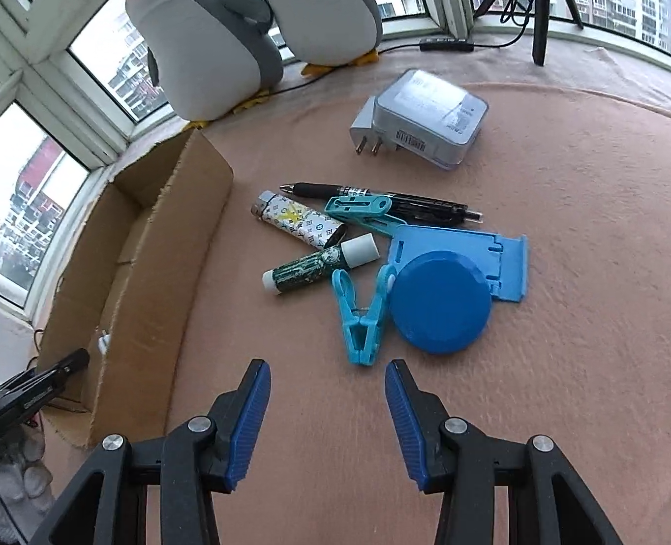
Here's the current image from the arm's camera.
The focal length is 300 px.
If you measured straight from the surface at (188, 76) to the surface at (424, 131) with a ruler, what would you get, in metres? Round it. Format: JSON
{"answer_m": 0.32}
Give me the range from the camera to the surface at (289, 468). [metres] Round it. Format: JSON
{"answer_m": 0.13}
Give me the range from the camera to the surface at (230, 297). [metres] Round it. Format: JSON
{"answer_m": 0.20}
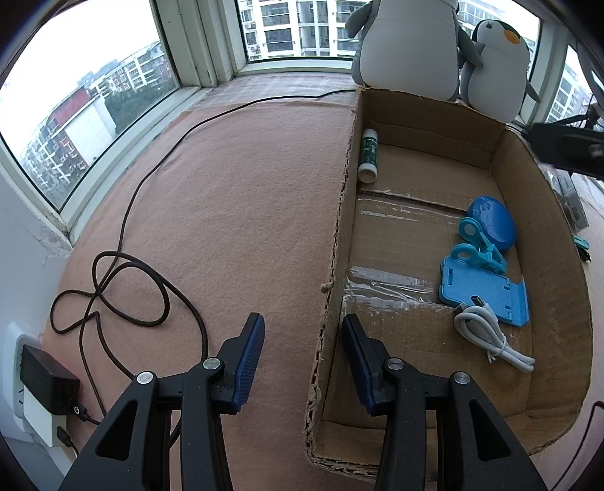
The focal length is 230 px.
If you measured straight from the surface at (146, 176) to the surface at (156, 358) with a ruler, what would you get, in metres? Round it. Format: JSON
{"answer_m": 0.21}
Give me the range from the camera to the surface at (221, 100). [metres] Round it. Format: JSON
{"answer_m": 0.32}
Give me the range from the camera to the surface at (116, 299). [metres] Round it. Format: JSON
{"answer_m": 0.15}
